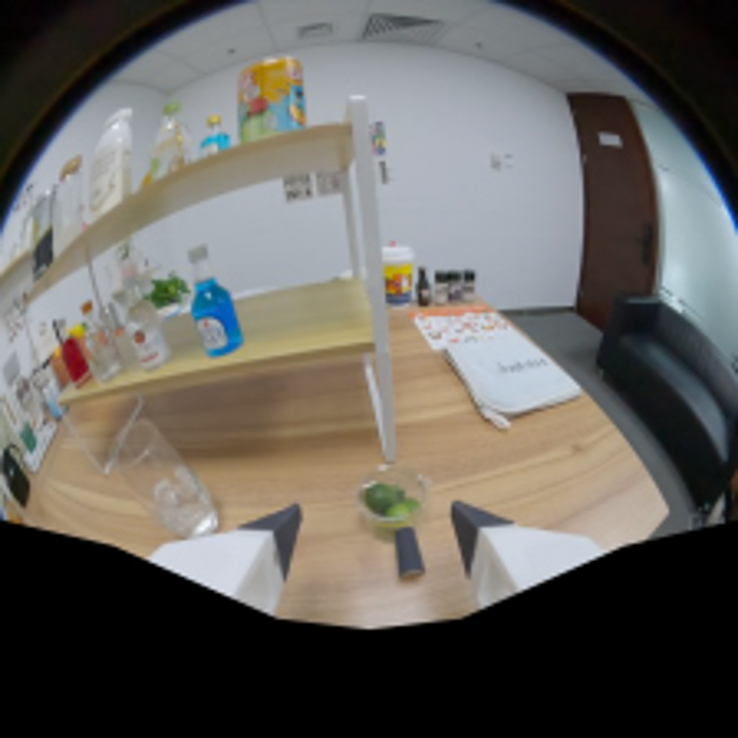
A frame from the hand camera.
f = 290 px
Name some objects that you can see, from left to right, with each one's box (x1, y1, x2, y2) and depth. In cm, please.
- clear drinking glass: [112, 418, 217, 537]; 18.2 cm
- clear glass bottle: [125, 277, 171, 369]; 20.7 cm
- blue liquid bottle: [188, 244, 244, 356]; 21.2 cm
- clear glass bowl: [356, 465, 428, 530]; 23.3 cm
- green lime: [366, 484, 405, 514]; 23.0 cm
- yellow snack canister: [382, 241, 415, 306]; 61.1 cm
- green lime: [385, 501, 415, 524]; 22.0 cm
- clear glass bottle: [448, 270, 465, 303]; 67.1 cm

